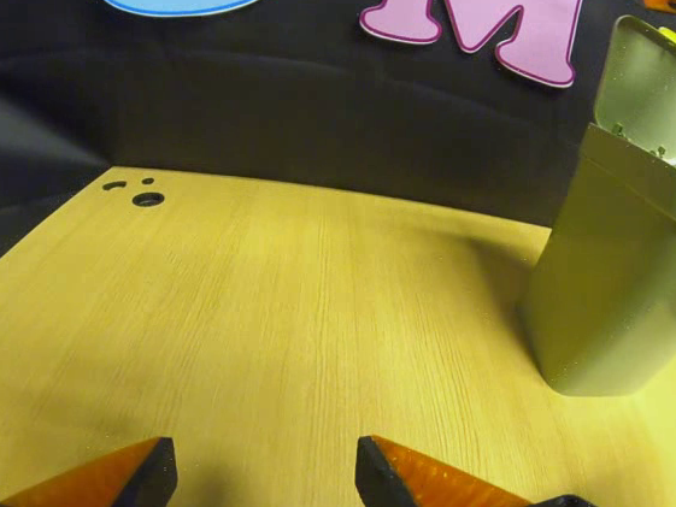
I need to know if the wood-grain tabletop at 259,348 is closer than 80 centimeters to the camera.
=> yep
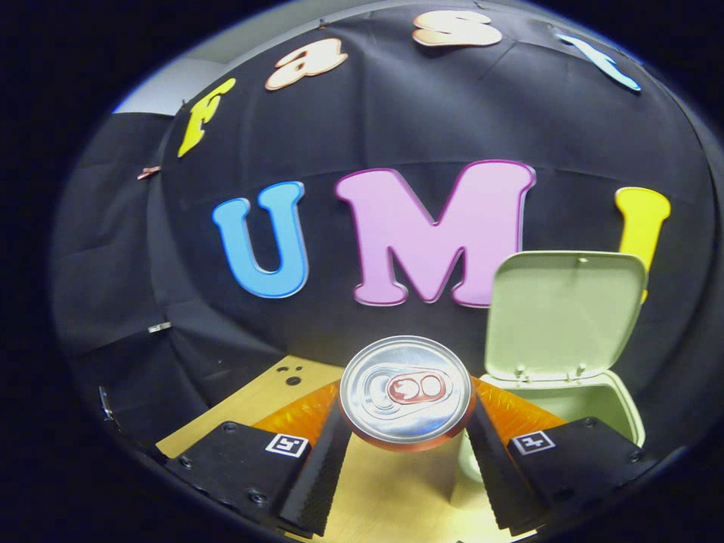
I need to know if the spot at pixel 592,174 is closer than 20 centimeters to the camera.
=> nope
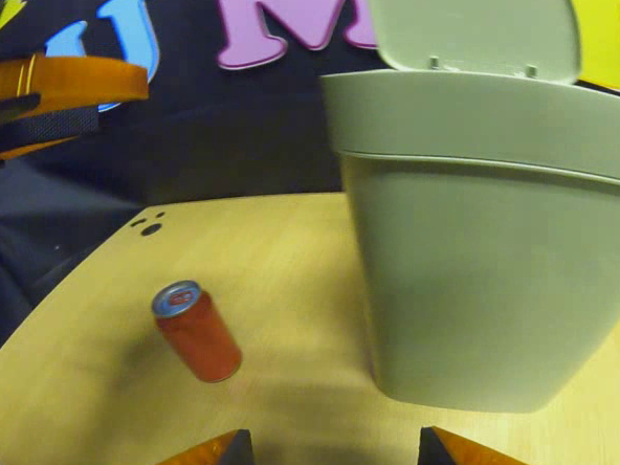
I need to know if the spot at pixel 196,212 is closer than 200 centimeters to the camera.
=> yep
